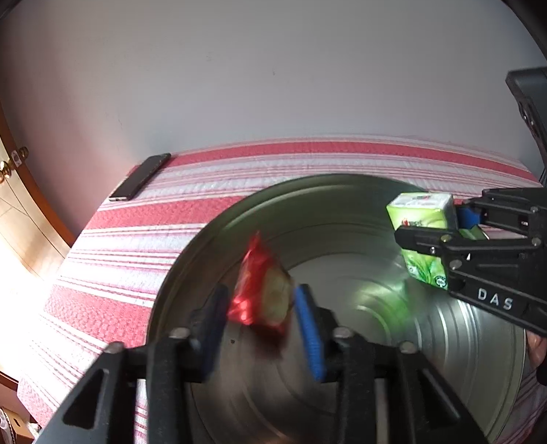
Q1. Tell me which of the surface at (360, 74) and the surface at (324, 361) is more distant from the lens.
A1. The surface at (360, 74).

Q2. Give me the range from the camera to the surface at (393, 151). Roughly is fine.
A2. 0.36m.

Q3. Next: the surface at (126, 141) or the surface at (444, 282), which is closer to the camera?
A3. The surface at (444, 282).

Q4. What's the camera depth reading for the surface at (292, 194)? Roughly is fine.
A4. 0.20m.

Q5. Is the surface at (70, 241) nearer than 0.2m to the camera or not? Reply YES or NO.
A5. NO.

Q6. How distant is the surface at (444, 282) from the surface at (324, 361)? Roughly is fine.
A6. 0.12m.

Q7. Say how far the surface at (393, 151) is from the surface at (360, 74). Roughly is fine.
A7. 0.16m.

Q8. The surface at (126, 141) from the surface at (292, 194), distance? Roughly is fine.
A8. 0.47m.

